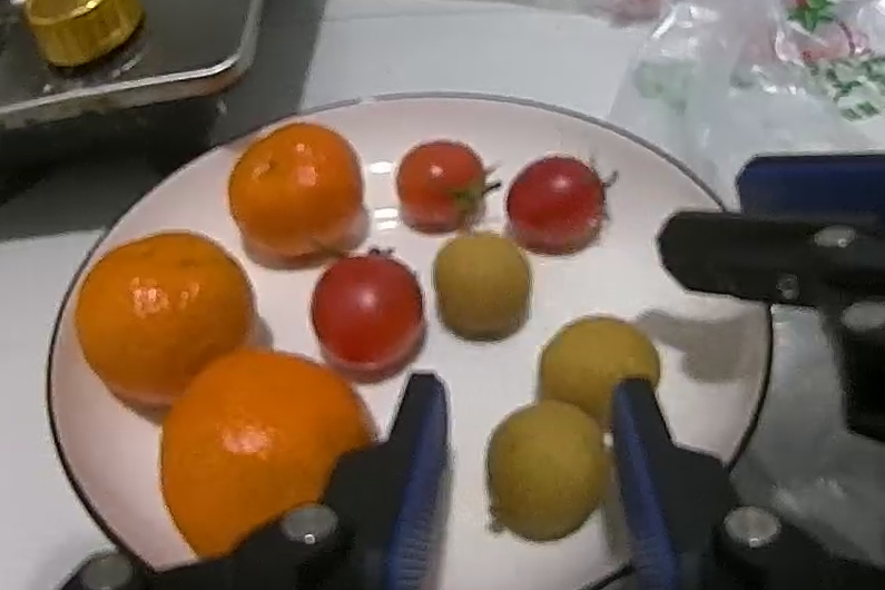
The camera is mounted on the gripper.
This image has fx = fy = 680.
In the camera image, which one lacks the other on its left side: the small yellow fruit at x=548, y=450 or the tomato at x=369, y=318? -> the tomato
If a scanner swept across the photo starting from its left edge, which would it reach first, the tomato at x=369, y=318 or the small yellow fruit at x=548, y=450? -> the tomato
